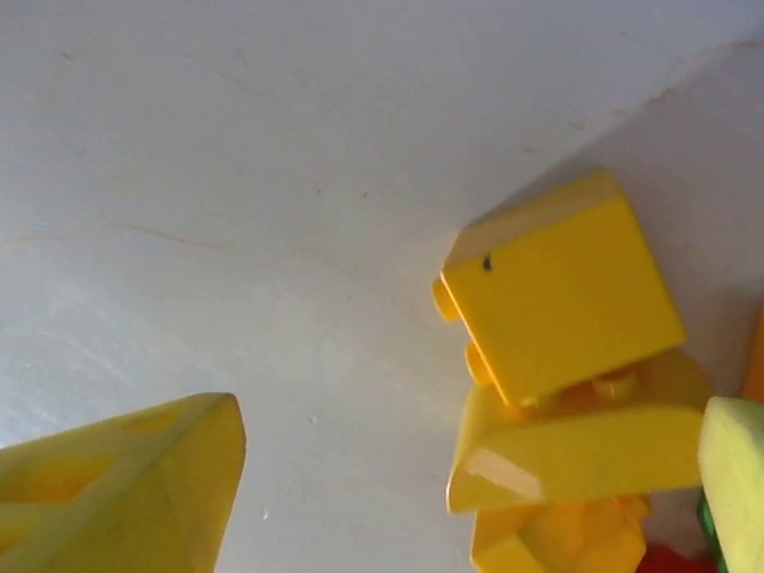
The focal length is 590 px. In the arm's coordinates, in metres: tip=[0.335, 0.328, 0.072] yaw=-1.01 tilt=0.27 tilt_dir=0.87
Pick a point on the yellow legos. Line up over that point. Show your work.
Yellow legos: pixel (565, 287)
Spot straight below the gripper: (482, 355)
Offset right in the image ≈ 0.015 m
Offset up in the image ≈ 0.015 m
Image right, in the arm's axes = (cos(yaw), sin(yaw)) = (cos(-1.01), sin(-1.01)) = (0.532, -0.847)
Image up, in the arm's axes = (-sin(yaw), cos(yaw)) = (0.847, 0.532)
Move = offset right * image right + offset up * image up = 0.015 * (0.532, -0.847) + 0.015 * (0.847, 0.532) = (0.021, -0.005) m
Goal = tip + move = (0.335, 0.328) + (0.021, -0.005) = (0.356, 0.323) m
Length of the move = sqrt(0.021^2 + (-0.005)^2) = 0.022 m
Already lined up (within 0.02 m)? 0.022 >= 0.02, so no
